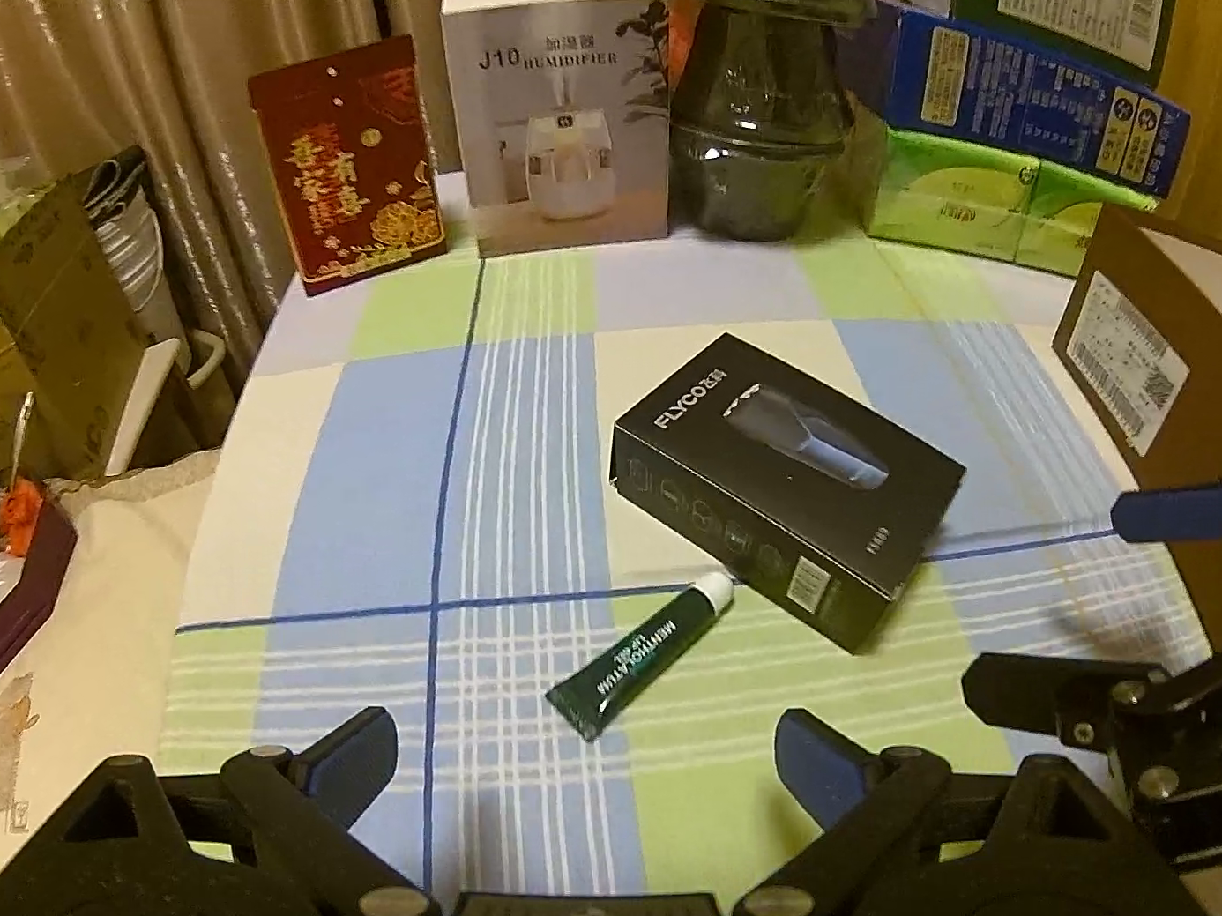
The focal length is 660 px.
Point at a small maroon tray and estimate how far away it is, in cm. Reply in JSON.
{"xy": [25, 614], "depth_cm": 56.3}
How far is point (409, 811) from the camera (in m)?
0.211
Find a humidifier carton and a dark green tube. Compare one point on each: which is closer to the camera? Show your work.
Humidifier carton: pixel (557, 120), depth ≈ 33.6 cm
Dark green tube: pixel (645, 658), depth ≈ 23.3 cm
Comparison: 23.3 < 33.6
Closer to the camera: dark green tube
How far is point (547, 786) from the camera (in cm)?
21.5
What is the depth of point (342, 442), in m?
0.316
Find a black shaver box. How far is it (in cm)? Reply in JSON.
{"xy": [786, 490], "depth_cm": 22.8}
